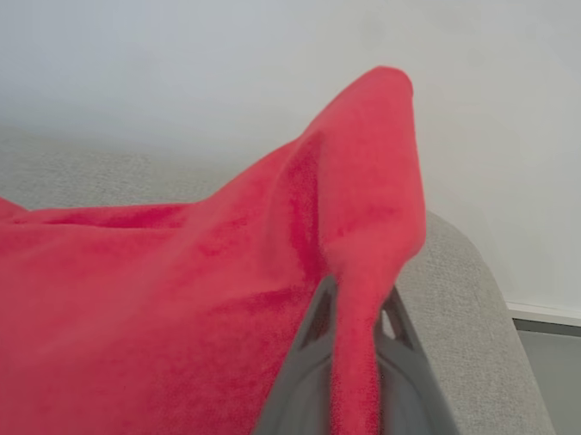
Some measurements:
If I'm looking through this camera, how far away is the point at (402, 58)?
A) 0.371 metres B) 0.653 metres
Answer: A) 0.371 metres
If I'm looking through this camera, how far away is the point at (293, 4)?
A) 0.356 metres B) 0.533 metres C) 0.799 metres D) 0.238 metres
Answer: A) 0.356 metres
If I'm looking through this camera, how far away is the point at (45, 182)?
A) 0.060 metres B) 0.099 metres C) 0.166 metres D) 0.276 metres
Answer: D) 0.276 metres
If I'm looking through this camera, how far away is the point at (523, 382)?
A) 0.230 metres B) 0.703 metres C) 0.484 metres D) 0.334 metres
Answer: A) 0.230 metres
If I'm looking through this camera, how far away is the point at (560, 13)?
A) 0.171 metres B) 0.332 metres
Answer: B) 0.332 metres
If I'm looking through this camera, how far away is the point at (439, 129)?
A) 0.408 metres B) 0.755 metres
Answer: A) 0.408 metres
